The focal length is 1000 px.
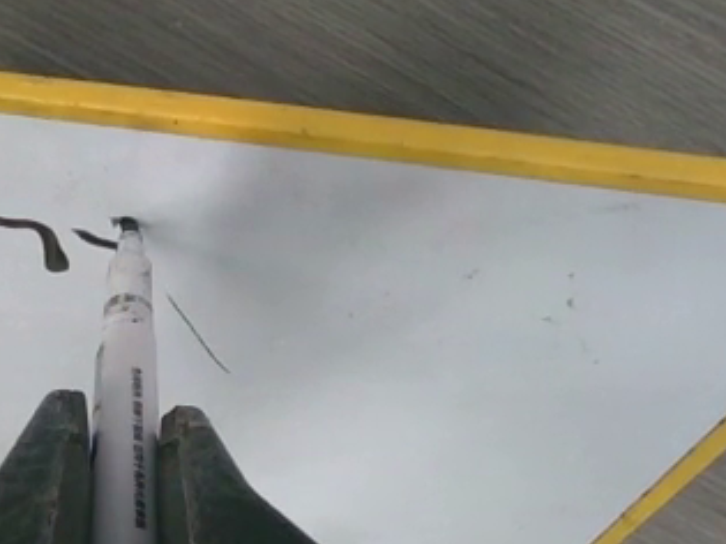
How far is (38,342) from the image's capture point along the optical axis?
0.228 metres

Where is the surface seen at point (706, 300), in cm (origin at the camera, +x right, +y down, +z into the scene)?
(6.0, 0.5, 19.5)

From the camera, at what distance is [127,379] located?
0.139m

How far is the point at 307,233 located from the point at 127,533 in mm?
88

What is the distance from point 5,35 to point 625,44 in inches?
8.15

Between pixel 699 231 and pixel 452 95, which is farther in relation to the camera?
pixel 452 95

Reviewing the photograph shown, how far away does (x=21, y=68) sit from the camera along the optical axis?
1.101ft

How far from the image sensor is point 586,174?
16.9cm

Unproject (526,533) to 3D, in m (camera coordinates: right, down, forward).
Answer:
(0.044, 0.073, 0.292)

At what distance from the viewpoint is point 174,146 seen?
0.169m

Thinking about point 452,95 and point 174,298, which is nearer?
point 174,298

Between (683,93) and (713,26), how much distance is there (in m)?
0.022

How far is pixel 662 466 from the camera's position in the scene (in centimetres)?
25.1

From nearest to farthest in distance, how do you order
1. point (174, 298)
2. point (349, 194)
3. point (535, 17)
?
point (349, 194) < point (174, 298) < point (535, 17)

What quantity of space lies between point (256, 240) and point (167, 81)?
169 millimetres

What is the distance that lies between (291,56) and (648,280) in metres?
0.184

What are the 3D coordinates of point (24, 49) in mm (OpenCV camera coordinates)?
(-118, -78, 335)

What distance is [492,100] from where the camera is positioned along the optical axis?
0.348 meters

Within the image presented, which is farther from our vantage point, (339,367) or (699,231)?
(339,367)

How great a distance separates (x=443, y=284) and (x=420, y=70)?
0.164 metres

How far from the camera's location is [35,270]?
0.203m

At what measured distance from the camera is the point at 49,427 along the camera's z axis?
0.124 metres

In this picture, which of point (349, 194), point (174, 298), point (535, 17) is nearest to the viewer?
point (349, 194)
